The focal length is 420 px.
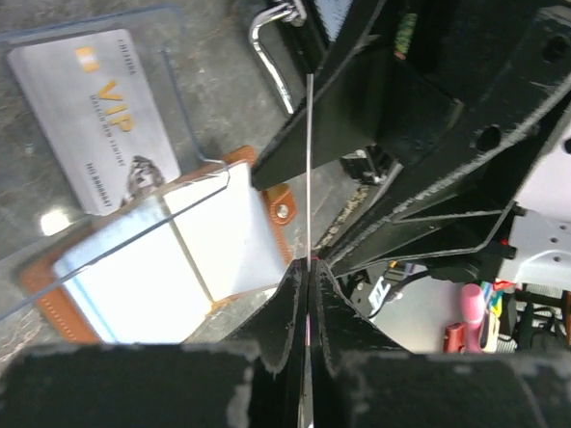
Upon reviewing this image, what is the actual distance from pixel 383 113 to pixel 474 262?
24.1cm

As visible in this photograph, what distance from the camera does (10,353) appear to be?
219 mm

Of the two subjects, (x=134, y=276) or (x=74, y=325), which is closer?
(x=74, y=325)

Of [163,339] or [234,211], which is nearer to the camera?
[163,339]

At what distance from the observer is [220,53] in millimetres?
299

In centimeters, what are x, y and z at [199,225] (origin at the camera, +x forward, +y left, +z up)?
(29.1, 5.9, -0.8)

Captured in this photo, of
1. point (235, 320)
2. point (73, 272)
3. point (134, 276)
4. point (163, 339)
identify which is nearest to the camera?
point (73, 272)

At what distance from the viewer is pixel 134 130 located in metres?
0.252

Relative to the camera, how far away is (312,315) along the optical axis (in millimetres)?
95

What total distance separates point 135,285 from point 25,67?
12.9 centimetres

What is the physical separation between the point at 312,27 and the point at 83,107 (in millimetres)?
173

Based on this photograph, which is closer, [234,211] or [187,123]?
[187,123]

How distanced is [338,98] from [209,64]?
0.451ft

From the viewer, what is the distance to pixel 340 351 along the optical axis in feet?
0.236

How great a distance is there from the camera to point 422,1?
17.0 centimetres

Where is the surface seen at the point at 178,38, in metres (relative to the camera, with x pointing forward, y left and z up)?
(0.273, 0.068, 0.113)

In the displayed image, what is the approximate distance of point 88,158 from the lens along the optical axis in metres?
0.235

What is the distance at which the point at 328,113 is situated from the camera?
0.639 feet

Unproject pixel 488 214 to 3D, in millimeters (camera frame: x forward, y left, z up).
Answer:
(172, -87, 0)

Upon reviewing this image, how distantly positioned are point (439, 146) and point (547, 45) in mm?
45

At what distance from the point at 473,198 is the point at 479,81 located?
0.157 feet

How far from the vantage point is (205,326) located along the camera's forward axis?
0.314 metres

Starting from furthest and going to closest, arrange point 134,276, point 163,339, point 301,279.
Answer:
1. point 163,339
2. point 134,276
3. point 301,279
